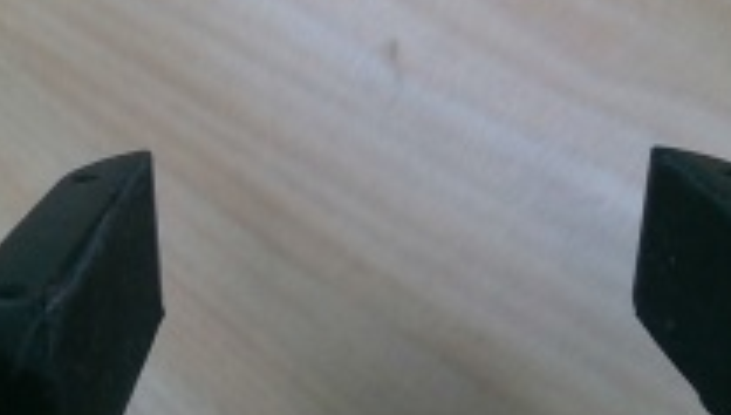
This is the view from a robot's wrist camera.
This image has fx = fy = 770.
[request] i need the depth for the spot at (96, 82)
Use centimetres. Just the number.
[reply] 15.3
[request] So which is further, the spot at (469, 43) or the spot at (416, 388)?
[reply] spot at (469, 43)
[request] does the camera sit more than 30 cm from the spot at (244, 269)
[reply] Nope.
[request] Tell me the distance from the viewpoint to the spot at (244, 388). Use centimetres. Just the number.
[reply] 13.5
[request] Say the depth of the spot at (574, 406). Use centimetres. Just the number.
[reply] 13.5
